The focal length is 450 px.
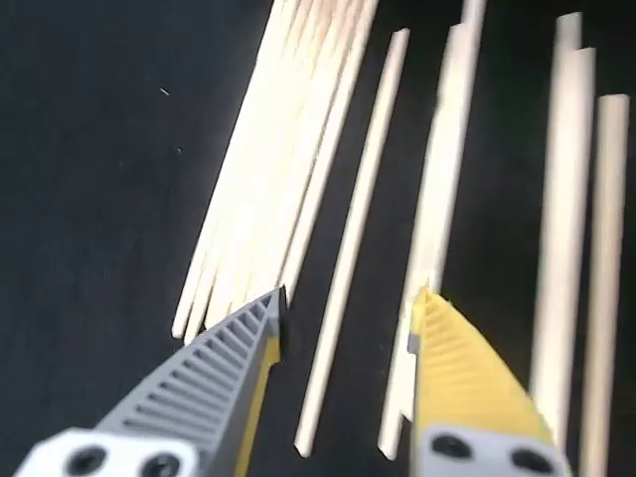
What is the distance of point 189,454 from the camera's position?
7.4 cm

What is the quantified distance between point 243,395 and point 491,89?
6.85 inches

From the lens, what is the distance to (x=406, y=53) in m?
0.207

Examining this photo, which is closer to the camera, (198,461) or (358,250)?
(198,461)

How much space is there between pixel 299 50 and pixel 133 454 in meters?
0.187

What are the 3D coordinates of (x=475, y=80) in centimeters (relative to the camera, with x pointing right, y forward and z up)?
(7.2, 20.4, 7.1)

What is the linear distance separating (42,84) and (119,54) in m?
0.043

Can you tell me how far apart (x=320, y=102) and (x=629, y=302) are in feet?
0.528

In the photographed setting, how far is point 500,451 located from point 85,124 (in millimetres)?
224

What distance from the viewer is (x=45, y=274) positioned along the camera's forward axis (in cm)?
21.9

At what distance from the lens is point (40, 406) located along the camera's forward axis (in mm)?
216

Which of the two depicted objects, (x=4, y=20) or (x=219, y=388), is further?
(x=4, y=20)

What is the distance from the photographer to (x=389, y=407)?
19.8cm

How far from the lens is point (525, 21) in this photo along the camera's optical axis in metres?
0.203

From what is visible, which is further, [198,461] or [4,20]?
[4,20]

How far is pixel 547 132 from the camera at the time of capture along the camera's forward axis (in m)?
0.199

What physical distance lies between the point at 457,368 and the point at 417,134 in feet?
0.428

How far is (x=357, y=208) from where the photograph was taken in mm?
204

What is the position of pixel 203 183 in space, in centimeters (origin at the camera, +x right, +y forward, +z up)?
(-5.4, 21.3, 2.6)

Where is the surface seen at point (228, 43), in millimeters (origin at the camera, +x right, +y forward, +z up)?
(-43, 217, 94)

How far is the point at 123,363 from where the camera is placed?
21.3 cm
